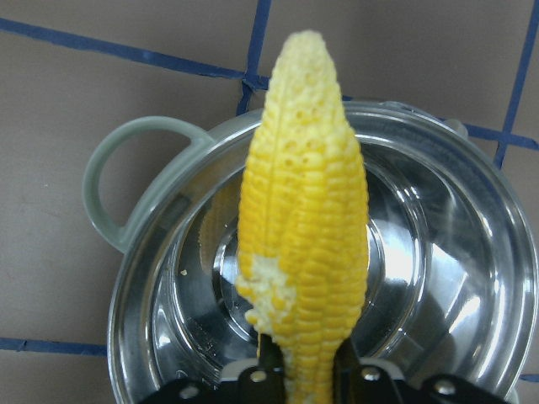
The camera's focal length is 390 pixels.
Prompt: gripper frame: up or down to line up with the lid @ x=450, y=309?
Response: down

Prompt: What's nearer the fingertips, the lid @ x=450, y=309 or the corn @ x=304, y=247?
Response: the corn

